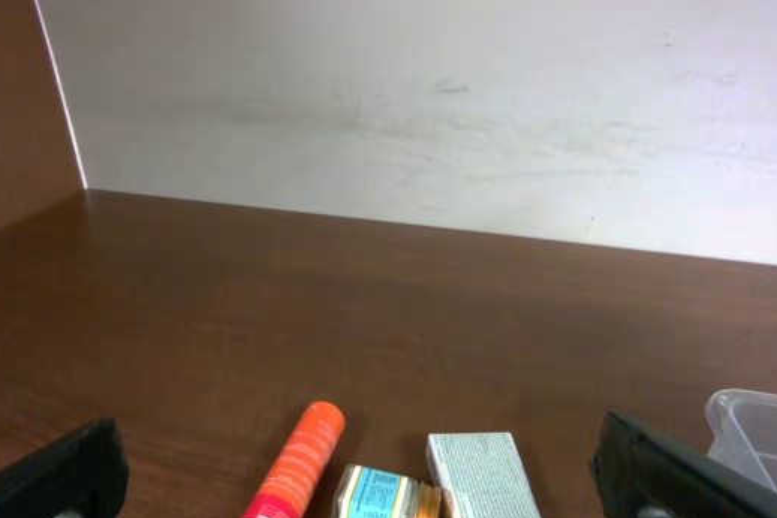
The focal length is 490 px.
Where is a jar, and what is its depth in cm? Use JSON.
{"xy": [385, 505], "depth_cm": 23.8}
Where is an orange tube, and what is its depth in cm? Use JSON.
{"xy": [279, 506], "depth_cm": 24.4}
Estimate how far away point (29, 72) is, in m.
0.611
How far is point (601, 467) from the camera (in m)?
0.095
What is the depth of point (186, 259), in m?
0.537
